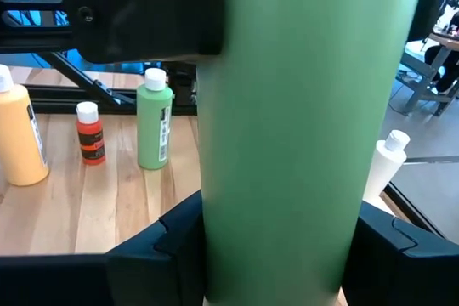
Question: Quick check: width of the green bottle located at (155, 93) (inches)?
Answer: 1.8 inches

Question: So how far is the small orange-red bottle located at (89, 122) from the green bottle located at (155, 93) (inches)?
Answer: 4.2 inches

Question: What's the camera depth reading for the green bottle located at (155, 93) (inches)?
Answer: 15.2 inches

